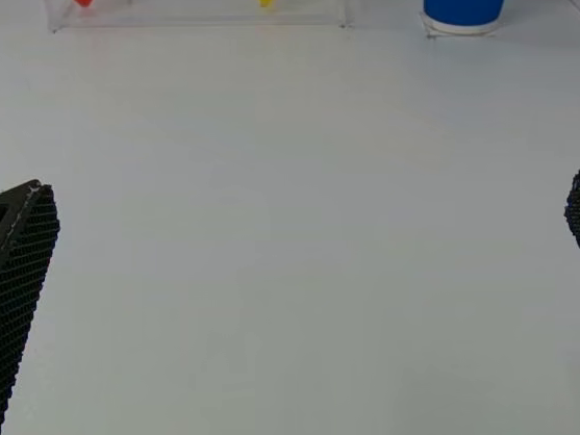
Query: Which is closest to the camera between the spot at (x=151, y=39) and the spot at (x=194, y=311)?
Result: the spot at (x=194, y=311)
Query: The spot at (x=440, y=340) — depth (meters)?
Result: 0.283 m
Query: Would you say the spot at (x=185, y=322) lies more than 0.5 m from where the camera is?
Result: nope
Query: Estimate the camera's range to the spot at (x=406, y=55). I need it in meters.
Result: 0.500 m
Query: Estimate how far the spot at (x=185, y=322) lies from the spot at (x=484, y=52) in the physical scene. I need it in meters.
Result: 0.329 m
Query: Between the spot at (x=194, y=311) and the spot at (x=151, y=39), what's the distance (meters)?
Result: 0.294 m
